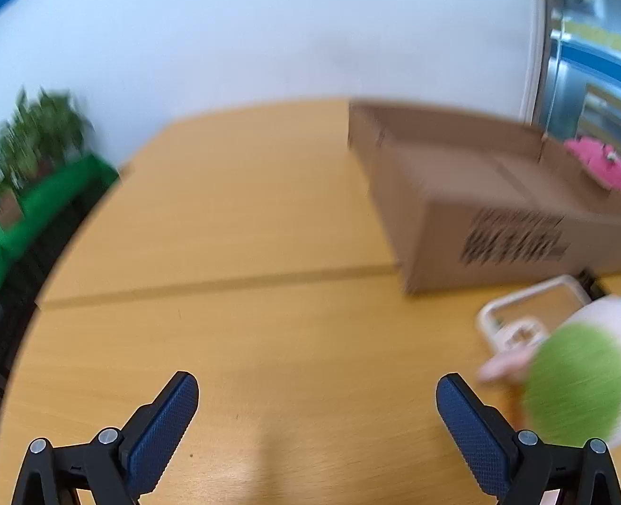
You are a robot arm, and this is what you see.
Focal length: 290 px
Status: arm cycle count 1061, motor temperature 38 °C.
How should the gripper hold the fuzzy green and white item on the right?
Gently, without squeezing hard
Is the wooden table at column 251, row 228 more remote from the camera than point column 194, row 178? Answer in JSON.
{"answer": false}
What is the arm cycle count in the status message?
The arm cycle count is 1061.
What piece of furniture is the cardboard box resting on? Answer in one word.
Table
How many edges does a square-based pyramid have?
Eight edges
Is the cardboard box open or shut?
The cardboard box is open at the top.
